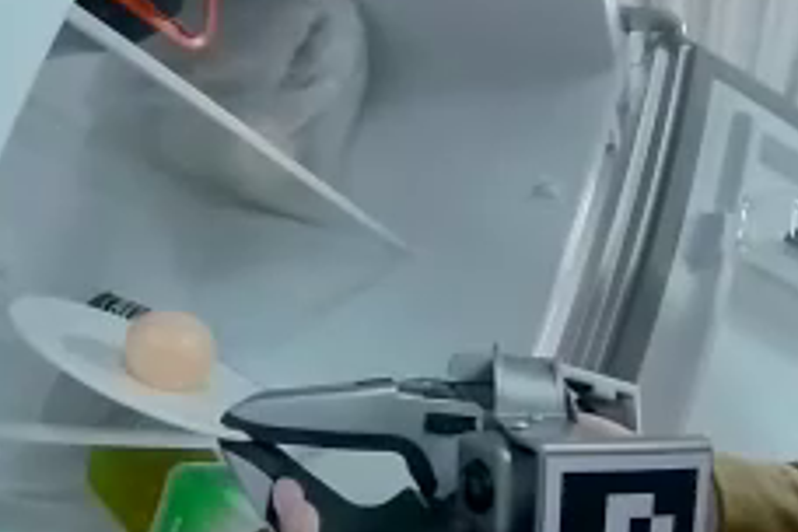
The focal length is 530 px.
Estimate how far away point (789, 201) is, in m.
0.342
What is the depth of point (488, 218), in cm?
47.6
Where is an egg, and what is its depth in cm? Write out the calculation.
Pixel: (173, 344)
Edges: (124, 353), (215, 353)
Size in the image = 215 - 124 = 91 px
Physical size ≈ 4.6 cm
Distance from the camera = focal length · physical size / size in the image = 530 · 4.6 / 91 = 26.8 cm
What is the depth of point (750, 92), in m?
0.399
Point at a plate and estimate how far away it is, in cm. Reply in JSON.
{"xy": [75, 344], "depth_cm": 24.5}
